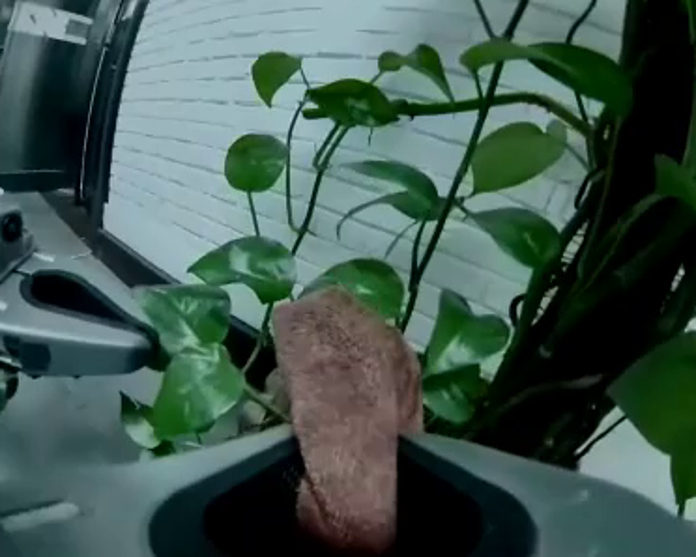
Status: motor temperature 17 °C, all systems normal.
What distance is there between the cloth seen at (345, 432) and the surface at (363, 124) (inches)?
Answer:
7.5 inches
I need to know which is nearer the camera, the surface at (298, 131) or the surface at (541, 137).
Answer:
The surface at (541, 137)
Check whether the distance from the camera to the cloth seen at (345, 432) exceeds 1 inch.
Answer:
Yes
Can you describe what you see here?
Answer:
A gripper holds a pinkish-brown cloth in front of a leafy green climbing plant, with a white brick wall behind it and grey robotic equipment on the left.
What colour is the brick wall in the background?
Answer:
The brick wall is white.
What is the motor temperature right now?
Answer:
The motor temperature is 17 °C.
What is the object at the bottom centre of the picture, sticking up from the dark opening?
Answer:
A pinkish-brown cloth.
